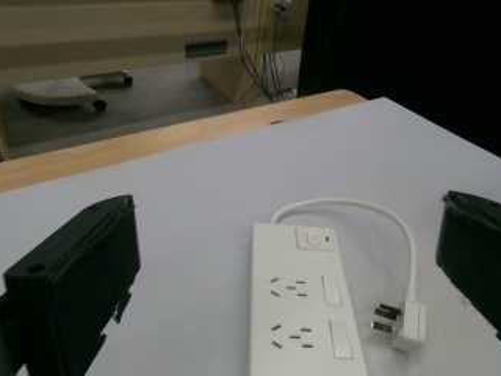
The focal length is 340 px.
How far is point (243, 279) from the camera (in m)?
0.322
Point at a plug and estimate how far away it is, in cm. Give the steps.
Pixel: (404, 328)
Opposite edges: (398, 309), (398, 348)
Apparent span = 348 − 309 = 39 px
Real span ≈ 3.0 cm
Depth = focal length × real span ÷ apparent span = 340 × 3.0 ÷ 39 = 26.2 cm
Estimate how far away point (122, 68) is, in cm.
133.9
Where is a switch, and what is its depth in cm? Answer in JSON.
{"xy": [343, 351], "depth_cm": 25.3}
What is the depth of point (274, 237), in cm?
33.4
